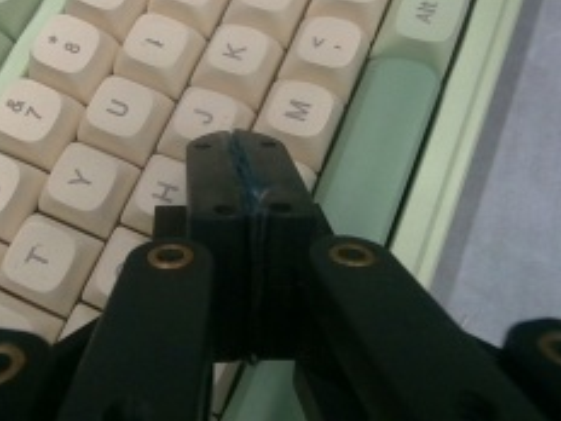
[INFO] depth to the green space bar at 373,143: 117 mm
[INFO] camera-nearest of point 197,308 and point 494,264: point 197,308
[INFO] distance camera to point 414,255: 117 mm
